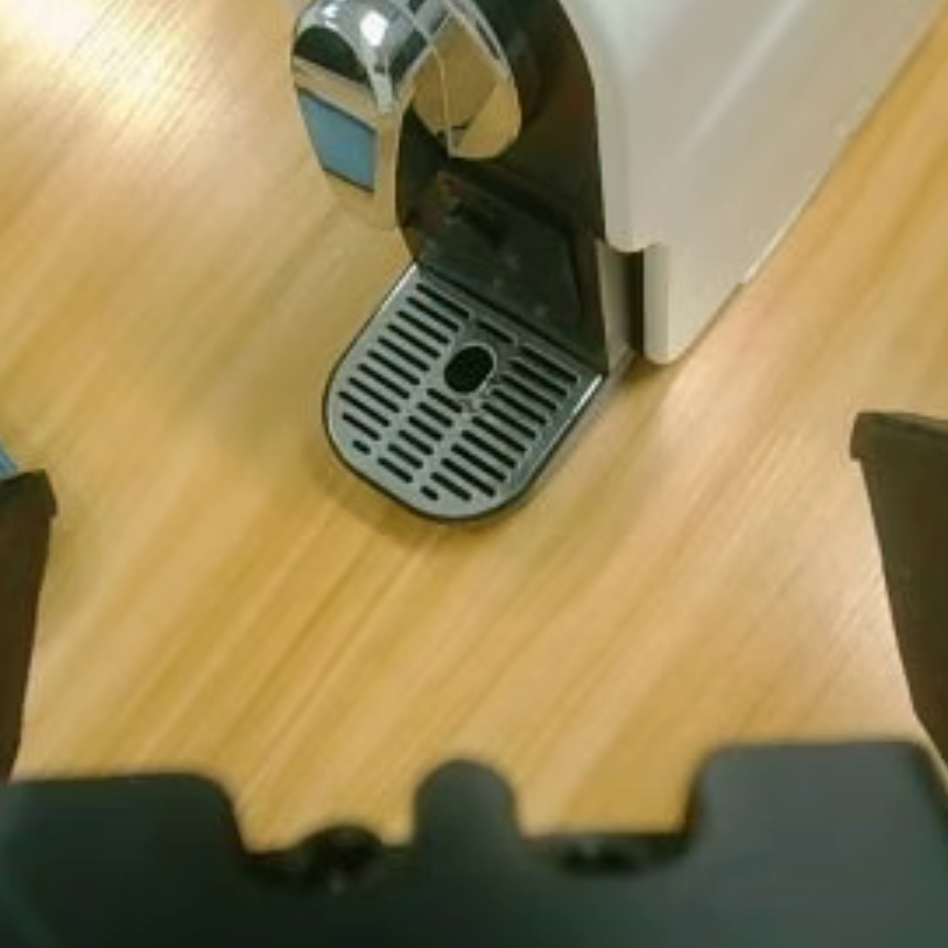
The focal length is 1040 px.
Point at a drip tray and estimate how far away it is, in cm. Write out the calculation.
Location: (456, 407)
Opposite edges: (352, 349), (548, 464)
Apparent size = sqrt((548 - 352)^2 + (464 - 349)^2) = 227 px
True size: about 8.2 cm
Depth = focal length * true size / apparent size = 1040 * 8.2 / 227 = 37.6 cm
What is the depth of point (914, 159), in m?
0.38
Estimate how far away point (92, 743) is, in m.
0.38
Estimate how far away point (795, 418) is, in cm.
36.0
